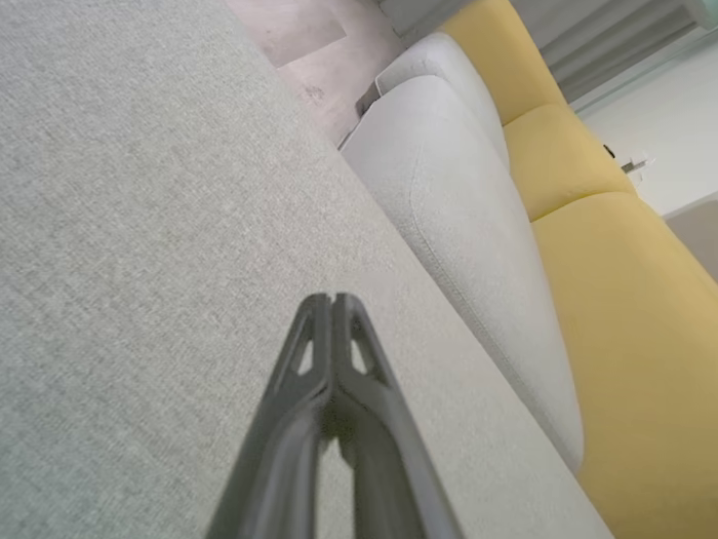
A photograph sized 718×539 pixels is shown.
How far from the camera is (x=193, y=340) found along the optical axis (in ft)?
0.577

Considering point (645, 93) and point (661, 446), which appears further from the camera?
point (645, 93)

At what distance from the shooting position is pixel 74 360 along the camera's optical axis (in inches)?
5.44

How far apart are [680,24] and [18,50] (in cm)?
382.6

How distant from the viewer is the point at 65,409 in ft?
0.431

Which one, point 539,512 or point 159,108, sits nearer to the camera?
point 159,108

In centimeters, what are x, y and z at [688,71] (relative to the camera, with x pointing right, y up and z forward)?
(172.6, 104.0, 267.3)

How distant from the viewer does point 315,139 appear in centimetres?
36.9

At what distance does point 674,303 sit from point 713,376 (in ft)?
0.726

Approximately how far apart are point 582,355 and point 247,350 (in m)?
1.018

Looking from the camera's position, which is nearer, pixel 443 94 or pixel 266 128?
pixel 266 128

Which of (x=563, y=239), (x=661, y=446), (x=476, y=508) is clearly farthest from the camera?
(x=563, y=239)

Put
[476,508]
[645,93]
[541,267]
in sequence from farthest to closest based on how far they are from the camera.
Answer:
[645,93] > [541,267] > [476,508]

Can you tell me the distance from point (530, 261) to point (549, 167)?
1033mm

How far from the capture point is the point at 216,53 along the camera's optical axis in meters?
0.299

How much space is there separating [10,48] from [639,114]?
2.972 m

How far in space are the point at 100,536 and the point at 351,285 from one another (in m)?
0.185

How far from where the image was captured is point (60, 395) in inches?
5.17

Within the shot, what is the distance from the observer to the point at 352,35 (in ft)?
7.409

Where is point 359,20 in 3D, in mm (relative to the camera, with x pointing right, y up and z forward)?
(2, 1256, 2511)

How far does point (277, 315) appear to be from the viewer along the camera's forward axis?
0.725 ft

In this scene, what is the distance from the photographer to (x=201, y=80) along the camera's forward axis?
0.263 m

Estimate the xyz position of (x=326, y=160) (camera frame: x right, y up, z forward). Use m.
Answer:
(-0.024, 0.079, 0.363)
